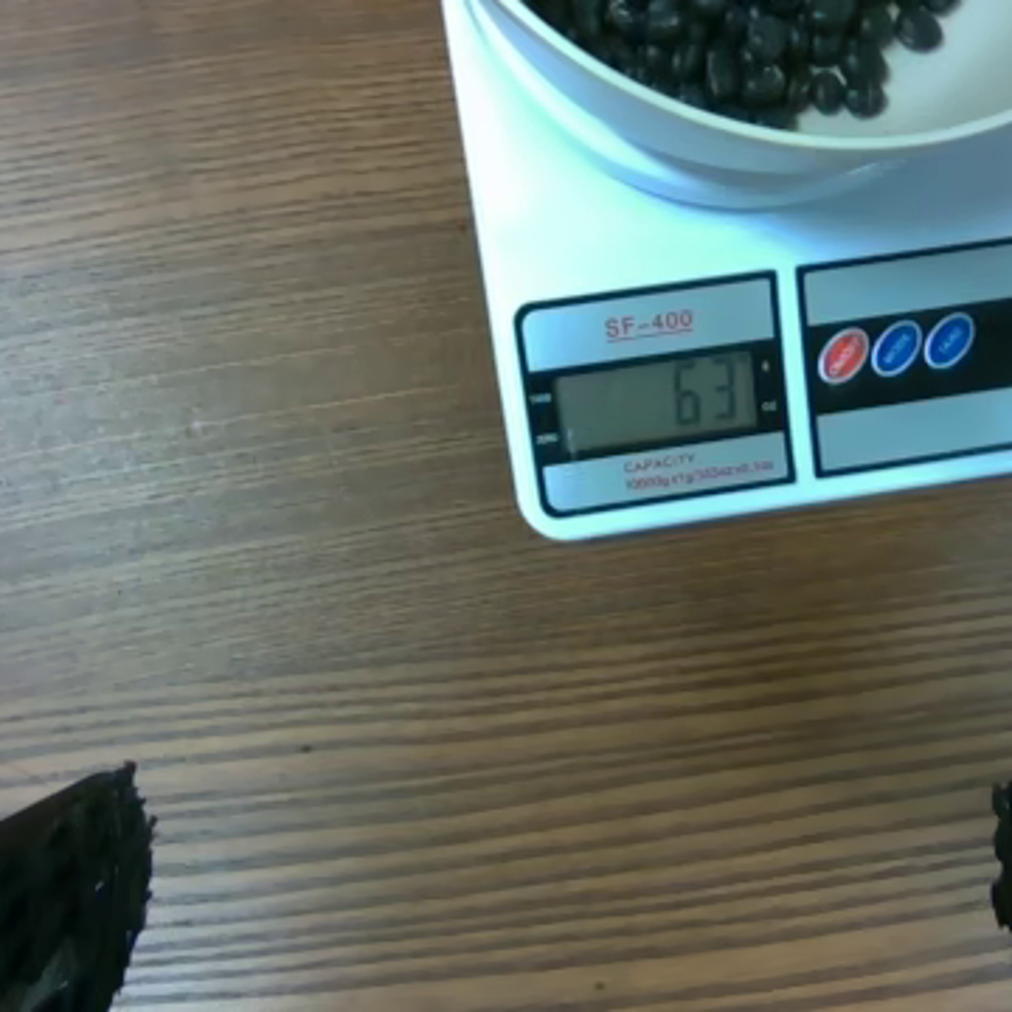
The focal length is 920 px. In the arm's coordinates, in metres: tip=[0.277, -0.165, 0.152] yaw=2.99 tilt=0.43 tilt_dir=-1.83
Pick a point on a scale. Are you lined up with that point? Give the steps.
Scale: at (943, 423)
Spot straight below the gripper: (561, 611)
Offset right in the image: about 0.101 m
Offset up in the image: about 0.053 m
Image right, in the arm's axes = (cos(yaw), sin(yaw)) = (cos(2.99), sin(2.99)) = (-0.989, 0.151)
Image up, in the arm's axes = (-sin(yaw), cos(yaw)) = (-0.151, -0.989)
Move = offset right * image right + offset up * image up = 0.101 * (-0.989, 0.151) + 0.053 * (-0.151, -0.989) = (-0.108, -0.037) m
Goal = tip + move = (0.277, -0.165) + (-0.108, -0.037) = (0.169, -0.202) m
Distance to move = sqrt((-0.108)^2 + (-0.037)^2) = 0.114 m
Lined up (within 0.02 m)? 0.114 >= 0.02, so no
